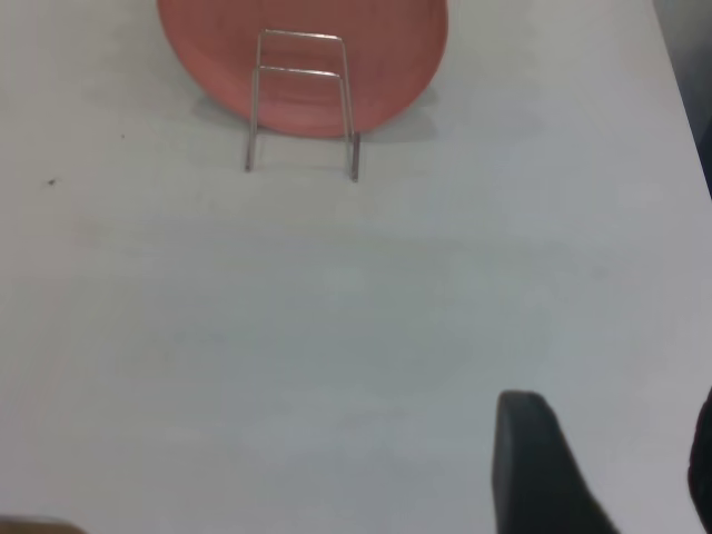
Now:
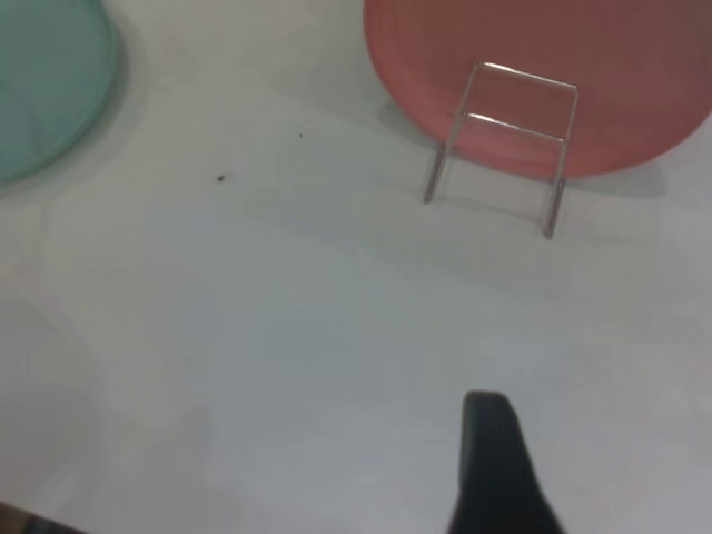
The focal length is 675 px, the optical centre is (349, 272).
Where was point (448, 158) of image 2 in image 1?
[259, 133]
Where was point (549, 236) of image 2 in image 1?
[355, 179]
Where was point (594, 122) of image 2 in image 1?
[368, 80]
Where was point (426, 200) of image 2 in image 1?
[247, 169]
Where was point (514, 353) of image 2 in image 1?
[345, 273]
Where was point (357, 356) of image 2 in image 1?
[210, 303]
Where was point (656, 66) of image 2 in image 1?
[401, 22]
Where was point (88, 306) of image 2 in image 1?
out of view
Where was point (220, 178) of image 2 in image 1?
[51, 182]
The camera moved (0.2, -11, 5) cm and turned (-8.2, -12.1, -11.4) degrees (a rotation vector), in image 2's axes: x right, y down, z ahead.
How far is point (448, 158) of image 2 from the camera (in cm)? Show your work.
Same point in image 1: (259, 133)
Lens distortion: small
Without the rotation = (259, 133) rotated by (8.2, 12.1, 11.4) degrees = (441, 28)
Disparity in y = 28 - 158 = -130 px
Pixels from centre = 28 - 272 = -244 px
Depth = (focal length * move down - pixels from centre * move ahead) / disparity = (675 * (-11) - (-244) * 5) / (-130) = (-7425 - (-1220)) / (-130) = -6205 / (-130) = 47.7 cm
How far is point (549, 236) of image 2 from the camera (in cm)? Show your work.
Same point in image 1: (355, 179)
Lens distortion: small
Without the rotation = (355, 179) rotated by (8.2, 12.1, 11.4) degrees = (531, 92)
Disparity in y = 92 - 236 = -144 px
Pixels from centre = 92 - 272 = -180 px
Depth = (focal length * move down - pixels from centre * move ahead) / disparity = (675 * (-11) - (-180) * 5) / (-144) = (-7425 - (-900)) / (-144) = -6525 / (-144) = 45.3 cm
